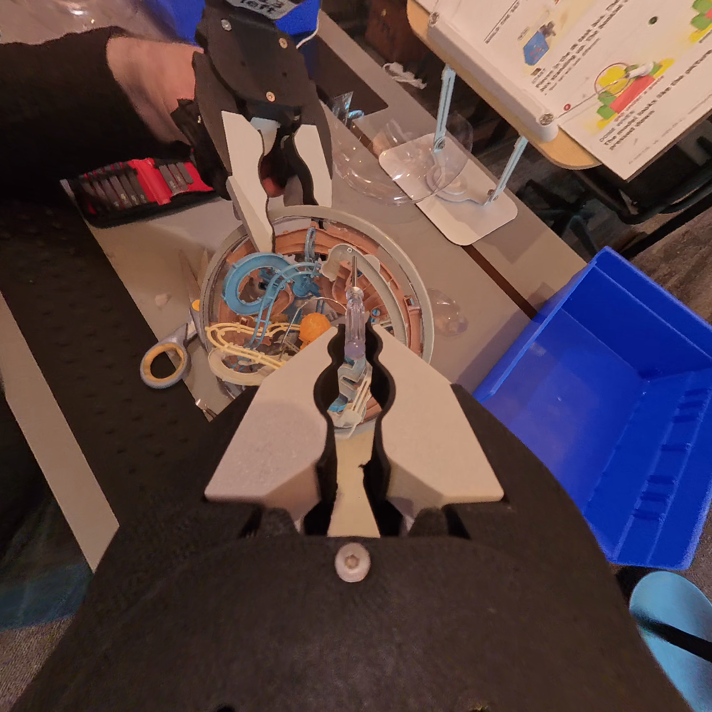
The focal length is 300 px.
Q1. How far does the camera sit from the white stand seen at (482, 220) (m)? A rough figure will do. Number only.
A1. 0.50

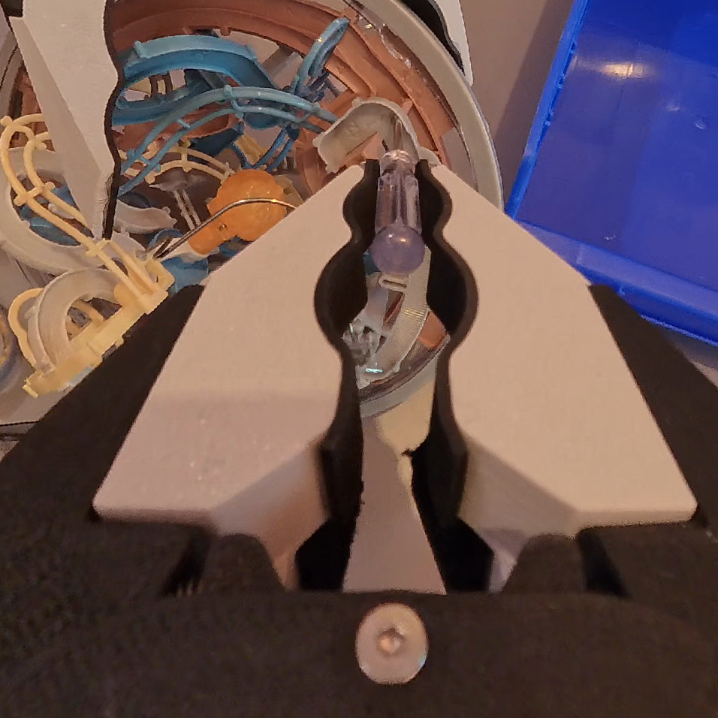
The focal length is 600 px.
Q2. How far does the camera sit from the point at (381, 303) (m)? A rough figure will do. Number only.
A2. 0.22

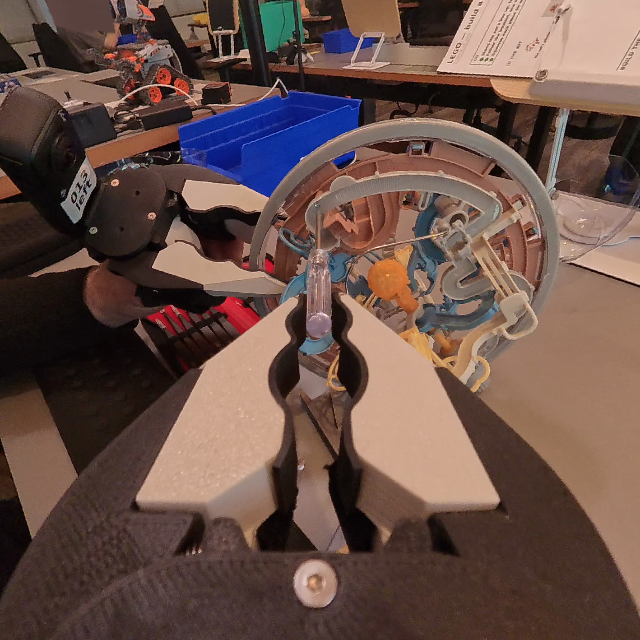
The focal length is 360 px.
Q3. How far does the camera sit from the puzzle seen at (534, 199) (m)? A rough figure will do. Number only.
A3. 0.20

